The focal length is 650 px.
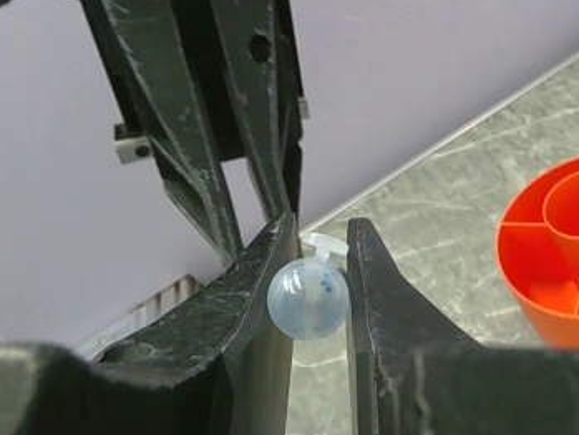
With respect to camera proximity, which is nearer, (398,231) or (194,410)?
(194,410)

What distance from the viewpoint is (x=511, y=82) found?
2.466ft

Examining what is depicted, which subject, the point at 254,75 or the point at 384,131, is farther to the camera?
the point at 384,131

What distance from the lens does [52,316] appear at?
2.808 ft

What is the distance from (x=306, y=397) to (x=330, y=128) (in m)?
0.298

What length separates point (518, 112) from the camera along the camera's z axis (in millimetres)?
688

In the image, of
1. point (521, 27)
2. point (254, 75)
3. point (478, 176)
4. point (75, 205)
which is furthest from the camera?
point (75, 205)

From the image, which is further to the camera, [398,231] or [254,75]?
[398,231]

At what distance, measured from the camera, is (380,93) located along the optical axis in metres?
0.732

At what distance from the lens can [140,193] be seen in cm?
76.6

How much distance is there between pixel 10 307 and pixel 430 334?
2.748 ft

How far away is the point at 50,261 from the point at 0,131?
0.587 feet

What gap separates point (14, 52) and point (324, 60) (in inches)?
12.20

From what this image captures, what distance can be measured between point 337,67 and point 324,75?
0.017 metres

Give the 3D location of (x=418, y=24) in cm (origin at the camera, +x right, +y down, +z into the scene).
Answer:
(14.1, -21.1, 68.6)

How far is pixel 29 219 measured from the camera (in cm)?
76.4

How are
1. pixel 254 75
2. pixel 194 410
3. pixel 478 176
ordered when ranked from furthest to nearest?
1. pixel 478 176
2. pixel 254 75
3. pixel 194 410

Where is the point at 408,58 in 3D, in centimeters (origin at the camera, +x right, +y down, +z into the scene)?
(13.4, -17.7, 71.0)

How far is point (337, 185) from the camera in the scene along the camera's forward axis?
80.1 cm

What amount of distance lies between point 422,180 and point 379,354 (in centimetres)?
65.5

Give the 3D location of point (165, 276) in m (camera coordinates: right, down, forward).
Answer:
(-0.155, 0.072, 0.849)

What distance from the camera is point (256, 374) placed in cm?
8.8

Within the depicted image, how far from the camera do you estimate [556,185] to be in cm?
44.3
